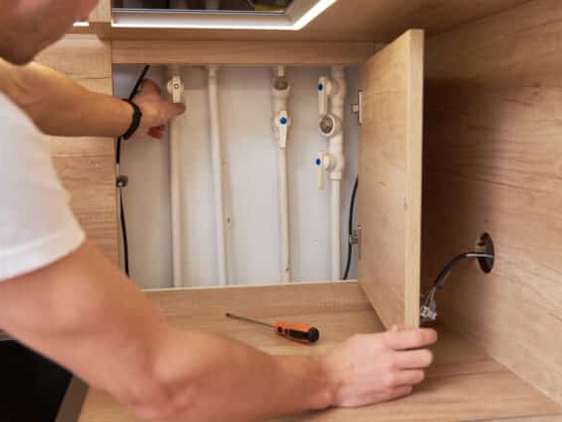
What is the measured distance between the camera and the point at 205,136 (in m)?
1.53

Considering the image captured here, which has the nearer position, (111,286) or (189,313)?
(111,286)

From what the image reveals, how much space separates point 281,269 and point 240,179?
0.27 m

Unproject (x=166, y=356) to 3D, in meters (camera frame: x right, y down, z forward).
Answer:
(-0.12, 0.15, 0.61)

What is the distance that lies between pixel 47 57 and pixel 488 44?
0.92 meters

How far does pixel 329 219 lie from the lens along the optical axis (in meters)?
1.62

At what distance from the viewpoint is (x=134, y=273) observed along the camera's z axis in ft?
5.07

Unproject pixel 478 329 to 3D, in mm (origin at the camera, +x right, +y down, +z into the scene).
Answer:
(387, 232, 1137)

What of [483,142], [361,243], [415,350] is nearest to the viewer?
[415,350]

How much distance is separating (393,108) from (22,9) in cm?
59

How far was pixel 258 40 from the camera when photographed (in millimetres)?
1337

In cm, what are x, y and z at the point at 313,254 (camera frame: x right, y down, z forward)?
(9, 12, 163)

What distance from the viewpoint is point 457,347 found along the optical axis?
114 centimetres

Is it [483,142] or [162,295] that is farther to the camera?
[162,295]

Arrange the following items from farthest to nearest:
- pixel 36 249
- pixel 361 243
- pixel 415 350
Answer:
pixel 361 243 > pixel 415 350 > pixel 36 249

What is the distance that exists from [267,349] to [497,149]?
572 mm

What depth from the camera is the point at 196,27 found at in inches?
45.3

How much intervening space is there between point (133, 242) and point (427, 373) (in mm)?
852

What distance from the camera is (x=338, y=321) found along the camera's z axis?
1.30 m

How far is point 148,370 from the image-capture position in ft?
1.95

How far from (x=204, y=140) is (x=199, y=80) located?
16 cm

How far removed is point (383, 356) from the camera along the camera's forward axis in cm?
90

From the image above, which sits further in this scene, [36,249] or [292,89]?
[292,89]
